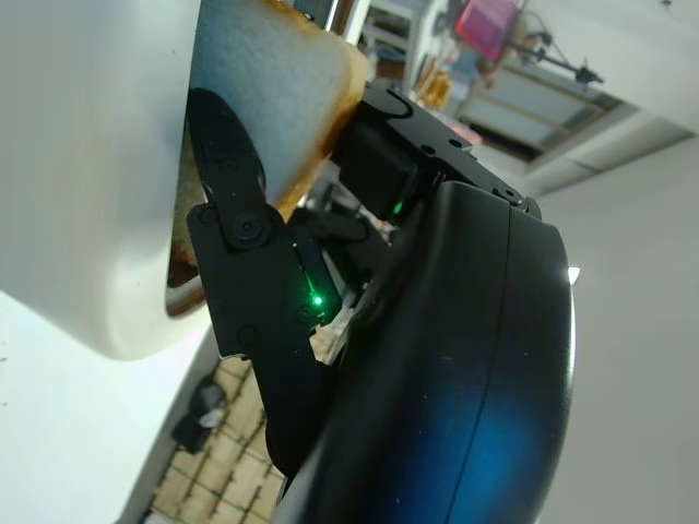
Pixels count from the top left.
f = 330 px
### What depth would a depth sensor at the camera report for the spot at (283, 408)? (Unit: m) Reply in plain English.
Around 0.066 metres.

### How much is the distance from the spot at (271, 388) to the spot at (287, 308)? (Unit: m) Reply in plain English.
It comes to 0.017 metres.

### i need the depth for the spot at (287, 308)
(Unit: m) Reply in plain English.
Somewhere near 0.073 metres.

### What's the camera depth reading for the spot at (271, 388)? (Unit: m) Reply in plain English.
0.067 metres from the camera.

